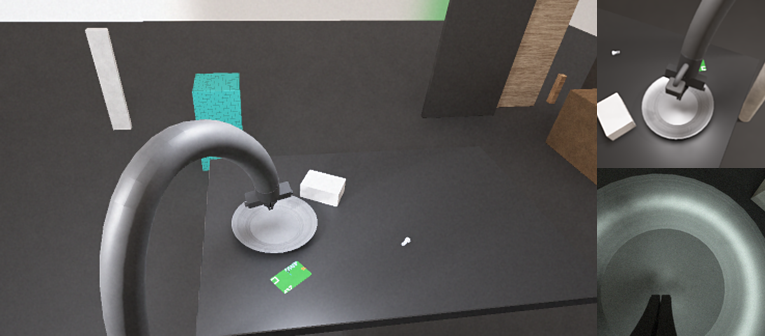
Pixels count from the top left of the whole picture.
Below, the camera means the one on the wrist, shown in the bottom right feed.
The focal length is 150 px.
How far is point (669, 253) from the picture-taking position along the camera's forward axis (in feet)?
0.54

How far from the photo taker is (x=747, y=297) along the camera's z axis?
16.9cm

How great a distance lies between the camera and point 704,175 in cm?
17.9

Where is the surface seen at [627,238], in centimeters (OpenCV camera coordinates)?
(-5.5, -1.4, 15.5)

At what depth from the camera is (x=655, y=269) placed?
0.16 m

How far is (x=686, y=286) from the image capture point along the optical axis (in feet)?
0.54

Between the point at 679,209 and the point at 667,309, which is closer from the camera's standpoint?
the point at 667,309

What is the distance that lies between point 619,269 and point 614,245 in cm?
2.5

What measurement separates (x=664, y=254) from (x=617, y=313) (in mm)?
75

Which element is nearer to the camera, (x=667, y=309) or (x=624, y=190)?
(x=667, y=309)

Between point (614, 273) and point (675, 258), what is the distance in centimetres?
6.5

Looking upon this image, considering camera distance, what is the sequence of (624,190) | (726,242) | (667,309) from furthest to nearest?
(726,242), (624,190), (667,309)

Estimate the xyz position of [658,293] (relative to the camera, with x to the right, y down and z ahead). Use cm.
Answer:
(-2.3, 4.4, 15.9)

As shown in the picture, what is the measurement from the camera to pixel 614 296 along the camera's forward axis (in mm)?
151

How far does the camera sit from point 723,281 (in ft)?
0.57

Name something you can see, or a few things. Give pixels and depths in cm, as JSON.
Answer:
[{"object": "plate", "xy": [665, 256], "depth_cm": 16.3}]

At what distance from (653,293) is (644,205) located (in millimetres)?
91

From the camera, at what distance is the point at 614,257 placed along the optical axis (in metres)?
0.15
